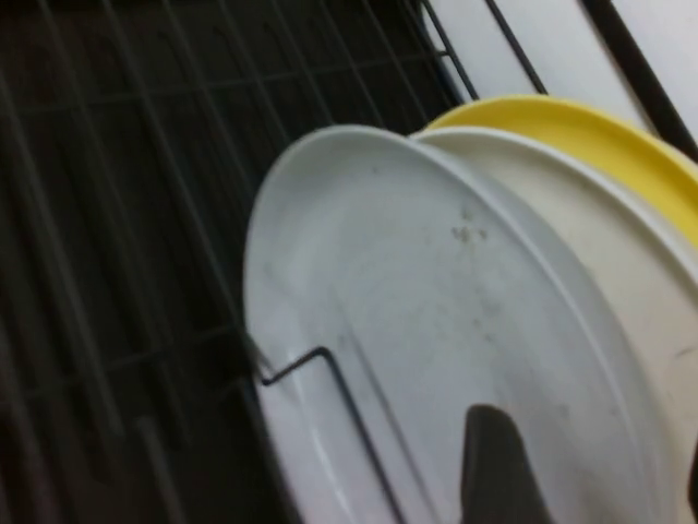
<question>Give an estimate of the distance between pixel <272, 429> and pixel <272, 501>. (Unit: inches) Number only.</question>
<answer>1.3</answer>
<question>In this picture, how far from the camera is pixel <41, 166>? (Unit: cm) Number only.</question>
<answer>32.4</answer>
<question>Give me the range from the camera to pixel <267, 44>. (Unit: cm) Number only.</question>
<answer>40.2</answer>
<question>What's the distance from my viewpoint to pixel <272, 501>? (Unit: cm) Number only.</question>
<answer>30.3</answer>
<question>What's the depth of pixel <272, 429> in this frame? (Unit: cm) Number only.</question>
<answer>30.0</answer>
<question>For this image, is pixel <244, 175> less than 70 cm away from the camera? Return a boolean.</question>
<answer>True</answer>
